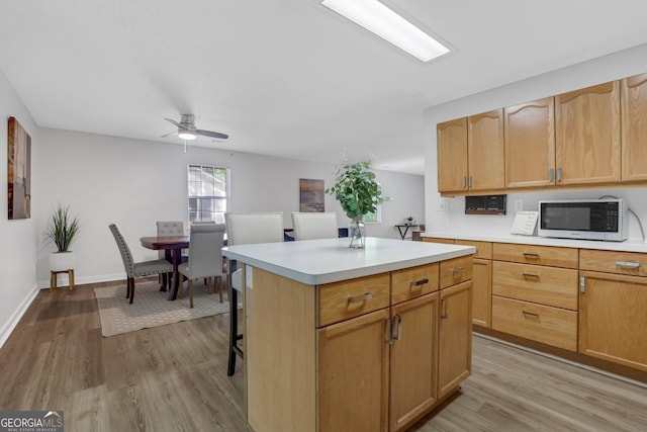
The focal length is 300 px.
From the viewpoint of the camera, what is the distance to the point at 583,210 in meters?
2.34

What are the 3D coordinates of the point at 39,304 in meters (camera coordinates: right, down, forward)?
(-3.54, 1.10, 3.69)

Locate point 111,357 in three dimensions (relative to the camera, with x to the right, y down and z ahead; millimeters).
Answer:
(-1679, 1122, 2342)

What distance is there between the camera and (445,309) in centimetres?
161

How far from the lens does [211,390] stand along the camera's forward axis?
1.91 m

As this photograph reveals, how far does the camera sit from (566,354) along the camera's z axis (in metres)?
2.27

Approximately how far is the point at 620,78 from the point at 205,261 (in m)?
4.37

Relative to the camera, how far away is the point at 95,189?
4918mm

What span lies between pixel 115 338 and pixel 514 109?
4.18 m

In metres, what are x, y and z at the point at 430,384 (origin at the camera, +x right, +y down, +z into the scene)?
(0.56, 0.88, 1.55)

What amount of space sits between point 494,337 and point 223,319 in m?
2.68

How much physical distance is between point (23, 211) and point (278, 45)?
3509mm

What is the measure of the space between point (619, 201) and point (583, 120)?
0.67 m

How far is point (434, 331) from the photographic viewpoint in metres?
1.55

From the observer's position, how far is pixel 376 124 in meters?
4.49

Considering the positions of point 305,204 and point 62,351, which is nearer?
point 62,351

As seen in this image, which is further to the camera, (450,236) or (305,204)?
(305,204)

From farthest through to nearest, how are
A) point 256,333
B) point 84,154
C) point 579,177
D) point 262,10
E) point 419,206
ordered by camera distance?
point 419,206
point 84,154
point 579,177
point 262,10
point 256,333

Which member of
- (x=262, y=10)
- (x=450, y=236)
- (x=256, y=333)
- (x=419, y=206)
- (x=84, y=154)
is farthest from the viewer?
(x=419, y=206)

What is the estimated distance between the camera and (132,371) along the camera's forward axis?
2.13 meters

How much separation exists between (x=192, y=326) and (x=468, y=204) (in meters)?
3.18

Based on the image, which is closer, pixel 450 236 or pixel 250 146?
pixel 450 236

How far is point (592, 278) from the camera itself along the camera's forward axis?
83.1 inches
